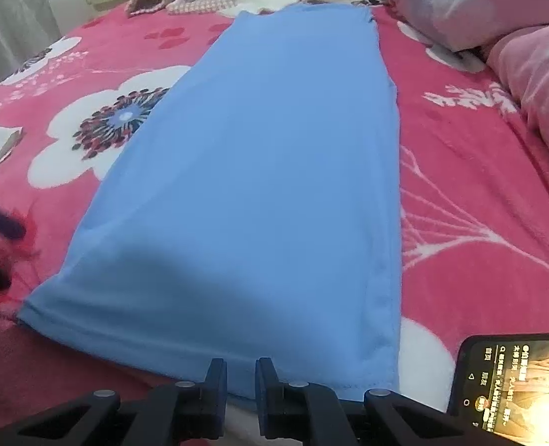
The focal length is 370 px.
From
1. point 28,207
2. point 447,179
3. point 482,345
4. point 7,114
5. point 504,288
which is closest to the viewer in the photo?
point 482,345

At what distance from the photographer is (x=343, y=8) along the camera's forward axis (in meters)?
0.510

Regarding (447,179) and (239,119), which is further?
(239,119)

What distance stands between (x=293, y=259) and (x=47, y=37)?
5.758ft

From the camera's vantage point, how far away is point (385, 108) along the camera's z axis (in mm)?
305

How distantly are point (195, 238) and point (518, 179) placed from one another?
0.249 m

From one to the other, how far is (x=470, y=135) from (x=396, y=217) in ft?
0.457

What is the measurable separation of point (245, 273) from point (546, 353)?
0.174 meters

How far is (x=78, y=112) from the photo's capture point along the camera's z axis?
412mm

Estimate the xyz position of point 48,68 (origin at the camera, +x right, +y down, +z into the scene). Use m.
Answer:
(-0.409, -0.310, 0.566)

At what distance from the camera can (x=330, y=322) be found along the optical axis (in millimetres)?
191

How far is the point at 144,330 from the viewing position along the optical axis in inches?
7.67

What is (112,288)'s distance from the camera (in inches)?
8.47

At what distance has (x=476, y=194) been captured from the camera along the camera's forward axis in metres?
0.245

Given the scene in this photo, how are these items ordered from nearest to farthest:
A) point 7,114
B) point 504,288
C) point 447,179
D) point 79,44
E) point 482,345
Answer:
1. point 482,345
2. point 504,288
3. point 447,179
4. point 7,114
5. point 79,44

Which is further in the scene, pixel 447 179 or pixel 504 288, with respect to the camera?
pixel 447 179

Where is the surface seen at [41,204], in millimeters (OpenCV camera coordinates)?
(-215, -25, 299)

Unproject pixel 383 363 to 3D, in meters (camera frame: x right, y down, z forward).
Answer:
(0.056, 0.068, 0.171)

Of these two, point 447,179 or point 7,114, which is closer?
point 447,179

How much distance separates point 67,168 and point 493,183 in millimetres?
380

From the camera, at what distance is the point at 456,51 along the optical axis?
16.24 inches

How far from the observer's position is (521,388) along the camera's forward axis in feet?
0.469

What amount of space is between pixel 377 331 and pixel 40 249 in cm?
25.9
